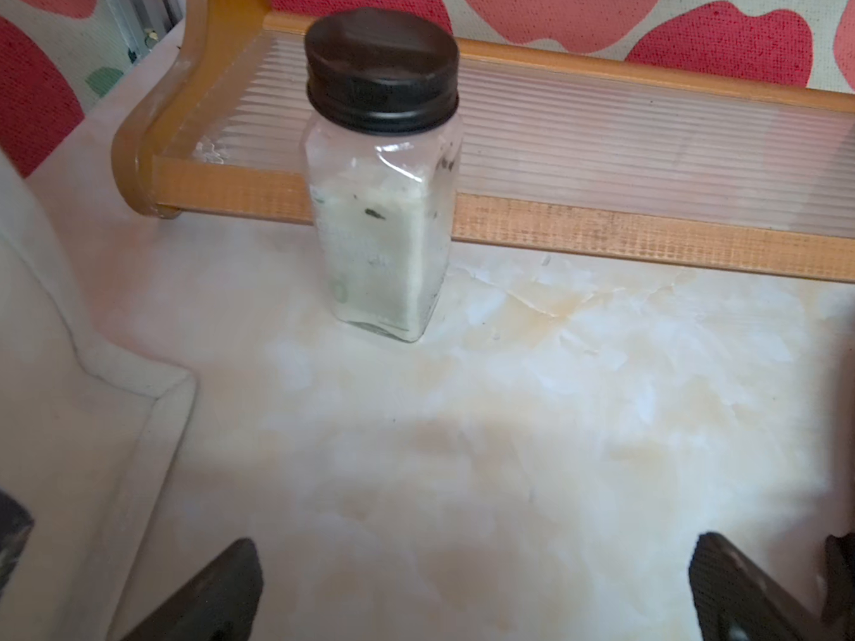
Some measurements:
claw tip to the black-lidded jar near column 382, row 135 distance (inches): 4
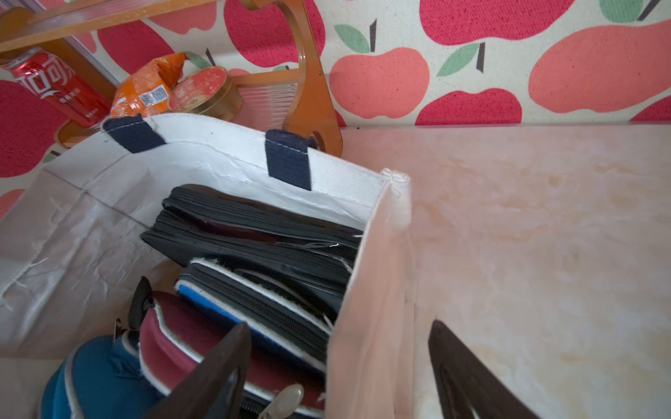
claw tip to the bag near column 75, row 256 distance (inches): 11
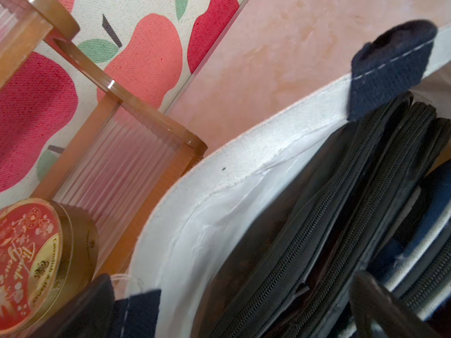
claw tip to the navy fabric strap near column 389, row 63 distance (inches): 4
